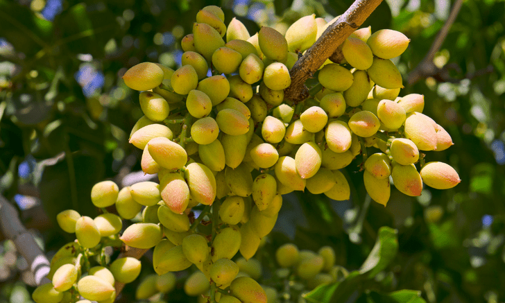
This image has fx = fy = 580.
The green leaf at pixel (381,252) is at a depth of 39.9 cm.
From the viewpoint of this photo, the point at (392,79) is 29.3 cm away.
Relative to the camera, the yellow-green fruit at pixel (388,44) sits at a depth of 29.2 cm.
The point at (98,41) sits 47.7 cm from the camera.
Measured from the camera, the point at (277,171) is 30.1 cm away.
In this image, the depth of the point at (63,204) is roughly 44.7 cm.
From the point at (98,41) to the green leaf at pixel (381,252) it is 27.8 cm.
The distance separating the point at (63,204) and the yellow-green fruit at pixel (388,44) is roughly 28.0 cm.
